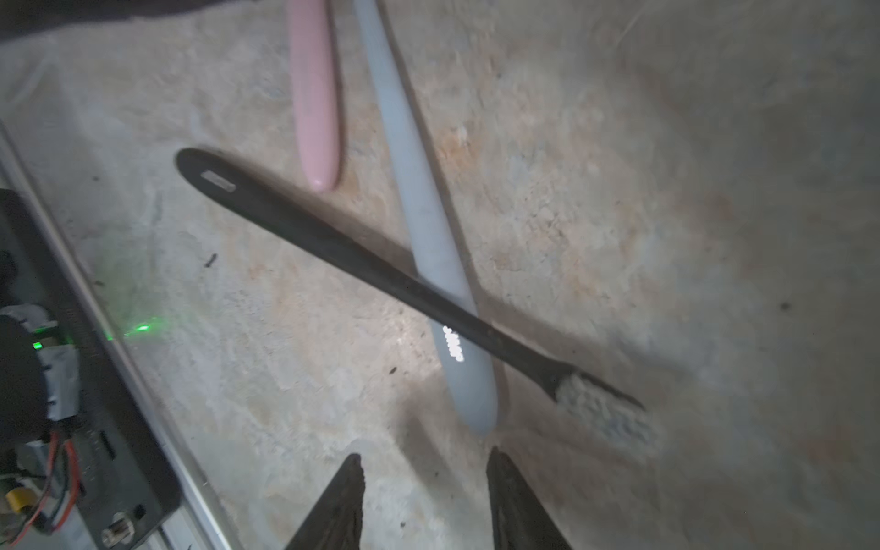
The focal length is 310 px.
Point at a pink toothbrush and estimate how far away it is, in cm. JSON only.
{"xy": [313, 83], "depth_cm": 10.7}
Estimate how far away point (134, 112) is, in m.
0.148
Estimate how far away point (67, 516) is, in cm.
16.6
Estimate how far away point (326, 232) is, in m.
0.110
